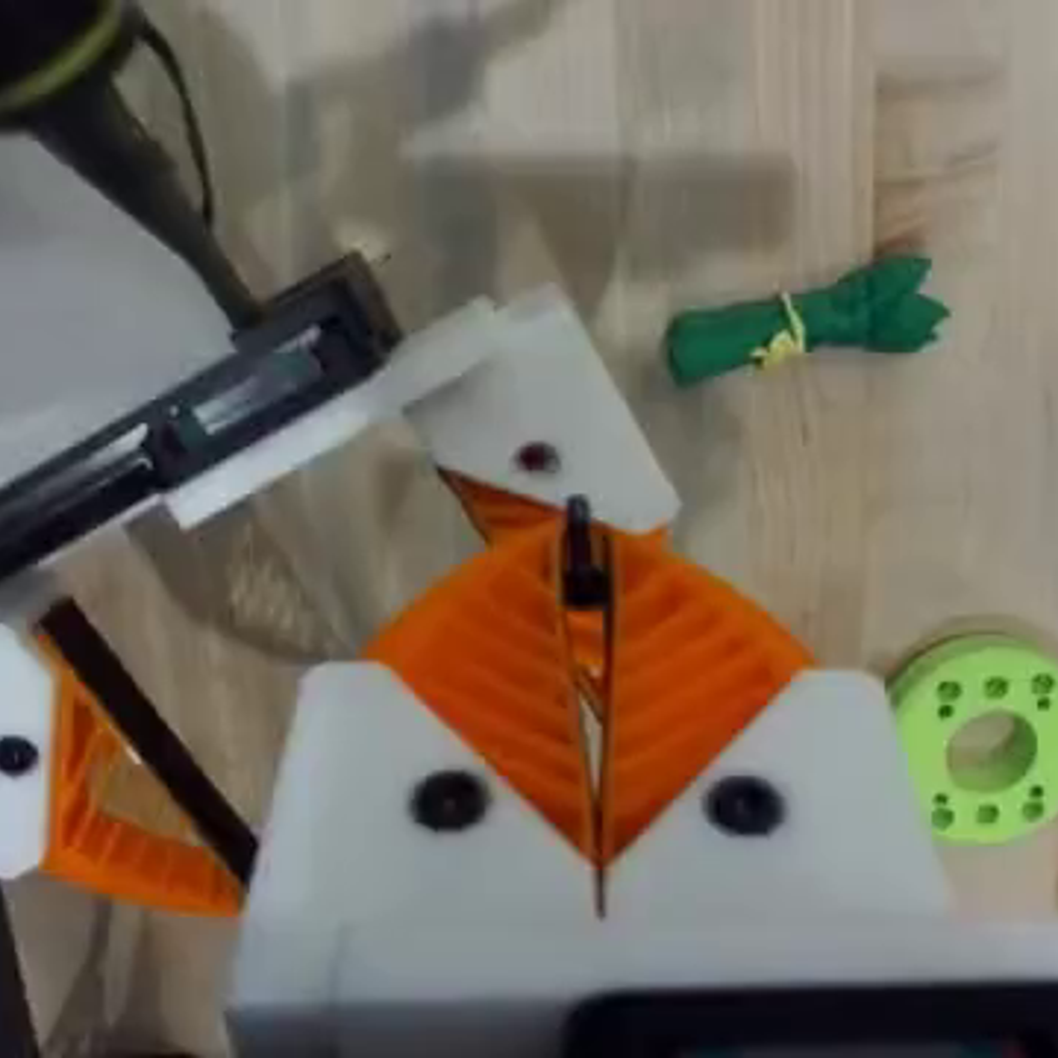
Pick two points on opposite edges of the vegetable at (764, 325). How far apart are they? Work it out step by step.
True span ≈ 9.6 cm
Edge pixels: (663, 342), (936, 297)
Apparent span = √((936 - 663)² + (342 - 297)²) = 277 px
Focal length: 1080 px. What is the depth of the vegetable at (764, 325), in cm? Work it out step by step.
Distance = focal length · true span / apparent span = 1080 · 9.6 / 277 = 37.4 cm
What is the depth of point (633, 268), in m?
0.388
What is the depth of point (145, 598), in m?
0.411
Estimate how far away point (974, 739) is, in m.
0.451
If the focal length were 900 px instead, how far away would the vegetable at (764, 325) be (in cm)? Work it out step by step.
Distance = focal length · true span / apparent span = 900 · 9.6 / 277 = 31.2 cm
